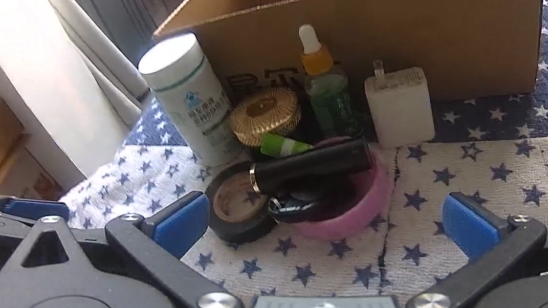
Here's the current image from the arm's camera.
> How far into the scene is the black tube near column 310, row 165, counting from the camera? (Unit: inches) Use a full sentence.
The estimated depth of the black tube near column 310, row 165 from the camera is 9.5 in.
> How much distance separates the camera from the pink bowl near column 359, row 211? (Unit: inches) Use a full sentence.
Measured from the camera, the pink bowl near column 359, row 211 is 8.9 in away.
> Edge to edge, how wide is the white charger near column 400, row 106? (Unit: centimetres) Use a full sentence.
Side to side, the width of the white charger near column 400, row 106 is about 4.5 cm.
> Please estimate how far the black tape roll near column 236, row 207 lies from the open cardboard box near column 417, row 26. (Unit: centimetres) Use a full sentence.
The black tape roll near column 236, row 207 and the open cardboard box near column 417, row 26 sit about 20.0 cm from each other.
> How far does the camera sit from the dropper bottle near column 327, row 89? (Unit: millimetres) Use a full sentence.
The dropper bottle near column 327, row 89 sits 276 mm from the camera.
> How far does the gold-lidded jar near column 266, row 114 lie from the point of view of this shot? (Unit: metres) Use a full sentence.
Relative to the camera, the gold-lidded jar near column 266, row 114 sits at a depth of 0.287 m.
